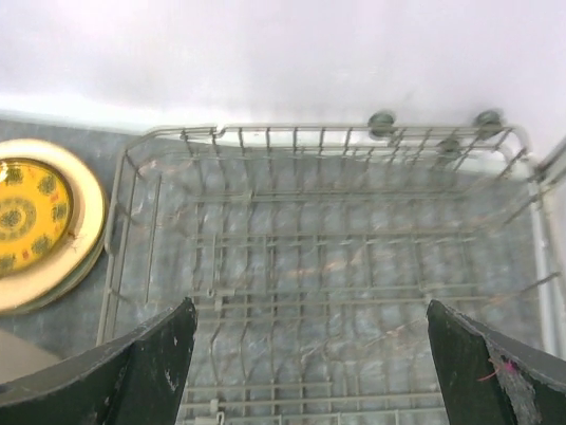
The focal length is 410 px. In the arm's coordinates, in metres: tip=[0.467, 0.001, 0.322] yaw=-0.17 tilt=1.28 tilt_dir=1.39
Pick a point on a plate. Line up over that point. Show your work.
Plate: at (12, 291)
Where the gripper would land: (302, 394)
Error right in the picture: about -0.300 m
Error up in the picture: about 0.099 m
Picture right, in the arm's axes = (cos(yaw), sin(yaw)) = (cos(-0.17), sin(-0.17)) = (0.986, -0.169)
Picture up, in the arm's axes = (-sin(yaw), cos(yaw)) = (0.169, 0.986)
Move = error right * picture right + error up * picture up = -0.300 * (0.986, -0.169) + 0.099 * (0.169, 0.986) = (-0.279, 0.148) m
Goal = tip + move = (0.467, 0.001) + (-0.279, 0.148) = (0.188, 0.149) m
Distance to move = sqrt((-0.279)^2 + 0.148^2) = 0.316 m
Lined up to begin with (within 0.02 m)? 0.316 >= 0.02, so no
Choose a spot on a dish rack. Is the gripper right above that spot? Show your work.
Dish rack: at (312, 240)
Where the gripper would land: (302, 394)
Error right in the picture: about 0.011 m
Error up in the picture: about 0.173 m
Picture right, in the arm's axes = (cos(yaw), sin(yaw)) = (cos(-0.17), sin(-0.17)) = (0.986, -0.169)
Picture up, in the arm's axes = (-sin(yaw), cos(yaw)) = (0.169, 0.986)
Move = error right * picture right + error up * picture up = 0.011 * (0.986, -0.169) + 0.173 * (0.169, 0.986) = (0.040, 0.169) m
Goal = tip + move = (0.467, 0.001) + (0.040, 0.169) = (0.507, 0.170) m
Distance to move = sqrt(0.040^2 + 0.169^2) = 0.174 m
Lined up (within 0.02 m)? 0.174 >= 0.02, so no
